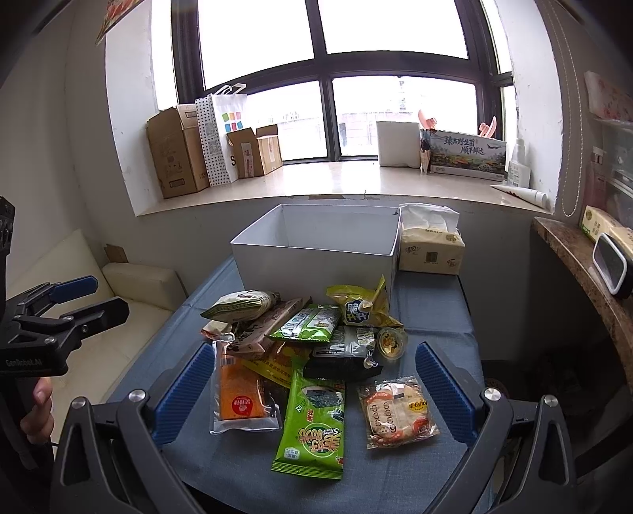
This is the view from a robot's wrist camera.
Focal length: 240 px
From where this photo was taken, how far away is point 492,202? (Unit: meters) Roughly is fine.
Somewhere near 0.47 meters.
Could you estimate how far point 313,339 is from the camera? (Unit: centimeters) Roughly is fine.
Its depth is about 28 centimeters.
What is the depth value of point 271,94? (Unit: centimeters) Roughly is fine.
Approximately 93 centimeters.
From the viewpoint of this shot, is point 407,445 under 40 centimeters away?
Yep
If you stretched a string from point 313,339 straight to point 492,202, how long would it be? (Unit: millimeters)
Roughly 552 millimeters in a straight line.
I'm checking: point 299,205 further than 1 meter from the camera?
Nope
